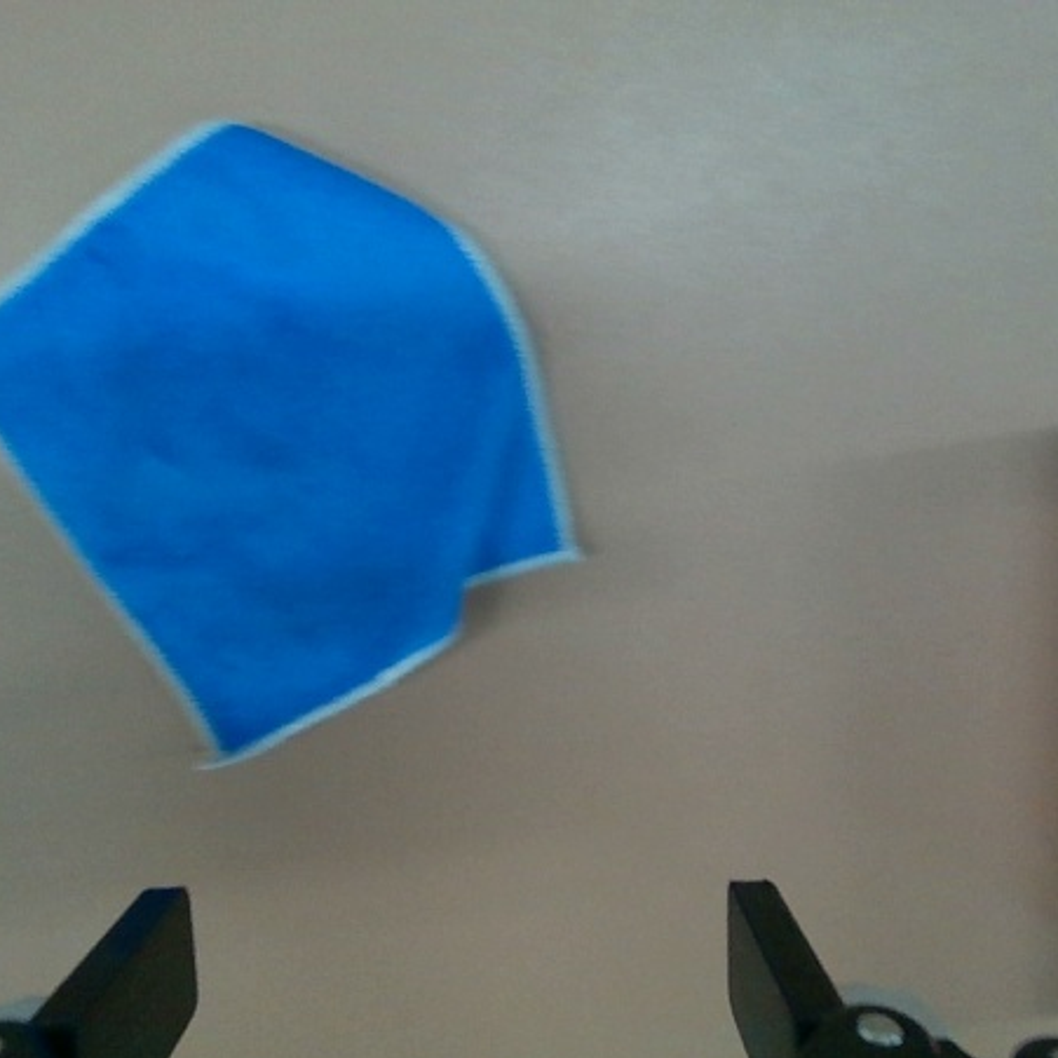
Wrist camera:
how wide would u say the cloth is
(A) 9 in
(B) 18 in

A

